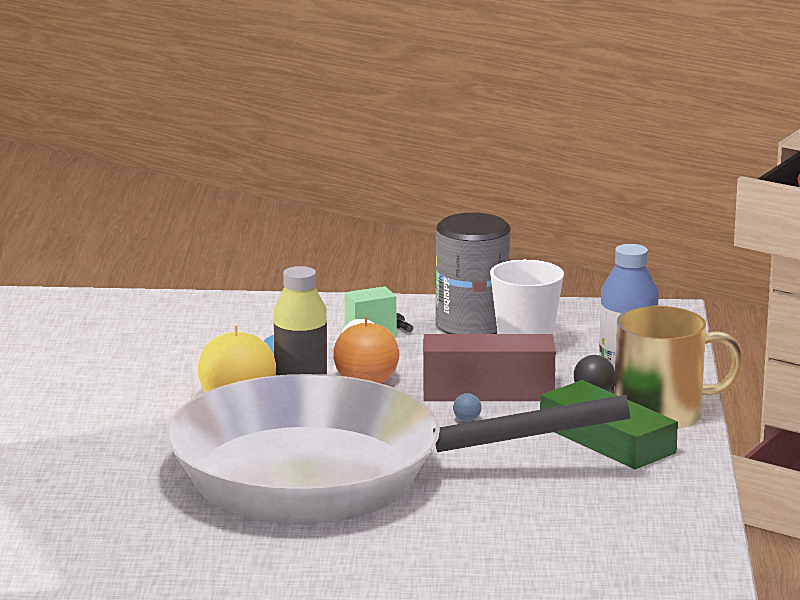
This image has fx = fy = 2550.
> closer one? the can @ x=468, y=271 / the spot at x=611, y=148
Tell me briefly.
The can @ x=468, y=271 is closest.
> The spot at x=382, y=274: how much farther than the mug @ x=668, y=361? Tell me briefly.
The gap is 9.3 feet.
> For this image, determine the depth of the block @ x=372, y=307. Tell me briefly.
I'd estimate 8.3 feet.
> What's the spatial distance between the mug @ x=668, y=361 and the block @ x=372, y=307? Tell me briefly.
1.1 feet or so.
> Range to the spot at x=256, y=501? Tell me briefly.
7.0 feet, roughly.
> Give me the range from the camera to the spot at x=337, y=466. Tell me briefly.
7.4 feet from the camera.
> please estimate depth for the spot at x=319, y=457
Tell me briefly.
The camera is 7.5 feet from the spot at x=319, y=457.
